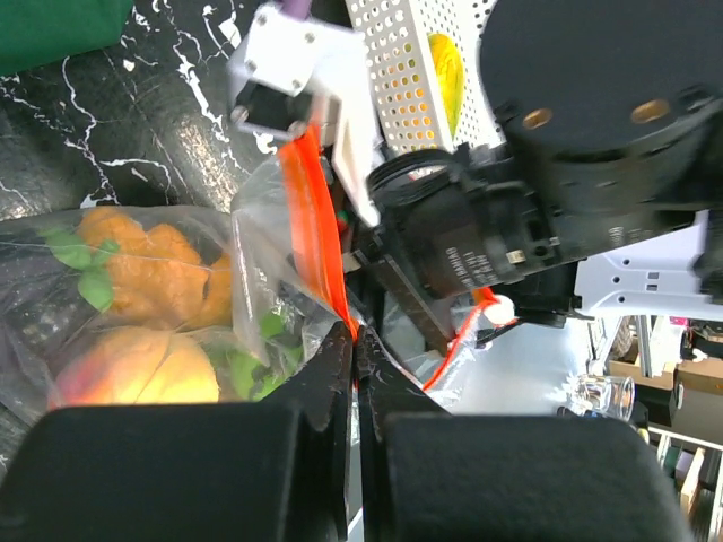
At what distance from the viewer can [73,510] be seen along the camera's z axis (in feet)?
0.097

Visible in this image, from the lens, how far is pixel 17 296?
233 mm

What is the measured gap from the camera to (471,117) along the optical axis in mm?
532

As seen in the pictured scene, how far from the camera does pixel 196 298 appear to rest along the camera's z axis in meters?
0.267

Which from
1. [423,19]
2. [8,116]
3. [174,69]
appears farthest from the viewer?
[423,19]

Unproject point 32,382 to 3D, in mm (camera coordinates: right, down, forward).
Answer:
(-178, 58, 234)

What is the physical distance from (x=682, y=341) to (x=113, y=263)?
149.9 centimetres

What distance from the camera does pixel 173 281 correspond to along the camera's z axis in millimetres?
262

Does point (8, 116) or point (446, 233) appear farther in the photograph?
point (8, 116)

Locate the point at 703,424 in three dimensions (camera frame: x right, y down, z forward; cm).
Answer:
(283.3, 124.1, 362.9)

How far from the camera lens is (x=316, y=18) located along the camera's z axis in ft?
1.180

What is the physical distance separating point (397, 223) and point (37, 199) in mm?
196

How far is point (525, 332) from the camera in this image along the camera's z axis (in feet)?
2.288

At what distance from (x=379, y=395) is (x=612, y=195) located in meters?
0.096

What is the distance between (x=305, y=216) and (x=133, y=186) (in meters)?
0.179

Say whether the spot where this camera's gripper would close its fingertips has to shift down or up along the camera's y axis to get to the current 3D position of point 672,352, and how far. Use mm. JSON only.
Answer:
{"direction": "down", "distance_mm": 207}

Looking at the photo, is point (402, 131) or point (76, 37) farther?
point (402, 131)

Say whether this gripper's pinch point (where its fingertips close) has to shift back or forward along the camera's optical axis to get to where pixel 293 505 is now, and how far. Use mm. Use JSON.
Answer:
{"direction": "back", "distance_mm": 112}

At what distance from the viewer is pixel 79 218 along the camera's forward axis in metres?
0.244

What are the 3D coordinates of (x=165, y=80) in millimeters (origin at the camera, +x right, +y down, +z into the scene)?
(-126, -124, 278)

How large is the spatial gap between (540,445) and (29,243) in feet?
0.915

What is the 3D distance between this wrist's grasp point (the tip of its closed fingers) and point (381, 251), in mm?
39

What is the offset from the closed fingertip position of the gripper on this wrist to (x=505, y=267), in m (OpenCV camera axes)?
(0.059, -0.023, 0.028)

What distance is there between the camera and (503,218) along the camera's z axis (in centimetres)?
16.9

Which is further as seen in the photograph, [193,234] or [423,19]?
[423,19]

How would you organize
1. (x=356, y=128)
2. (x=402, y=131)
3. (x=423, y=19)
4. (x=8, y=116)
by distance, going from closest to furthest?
1. (x=356, y=128)
2. (x=8, y=116)
3. (x=402, y=131)
4. (x=423, y=19)

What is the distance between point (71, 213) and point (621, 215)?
26.8 centimetres
